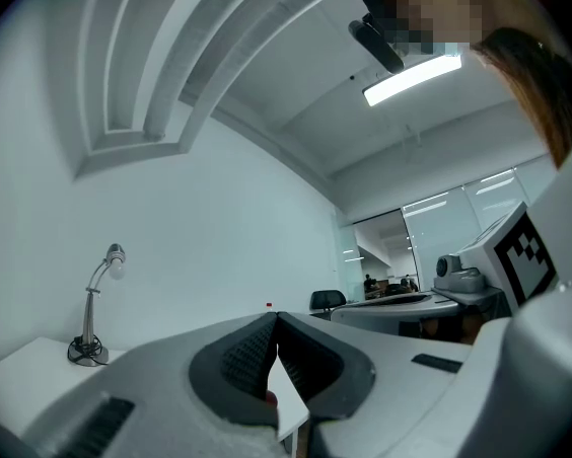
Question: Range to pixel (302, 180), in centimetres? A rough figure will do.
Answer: ~191 centimetres

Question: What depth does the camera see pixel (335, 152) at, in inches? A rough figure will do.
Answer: ~107 inches

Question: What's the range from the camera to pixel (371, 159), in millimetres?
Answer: ~2763 millimetres

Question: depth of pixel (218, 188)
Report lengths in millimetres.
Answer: ~955 millimetres

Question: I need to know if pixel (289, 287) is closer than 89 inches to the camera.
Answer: yes

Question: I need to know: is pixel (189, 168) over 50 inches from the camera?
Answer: no

